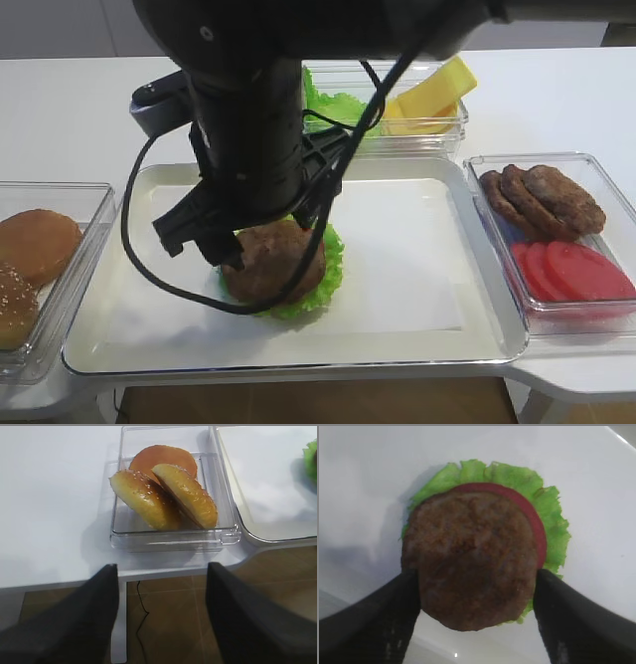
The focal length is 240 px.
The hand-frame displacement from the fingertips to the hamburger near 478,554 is 0 centimeters right, 0 centimeters up and 3 centimeters forward.
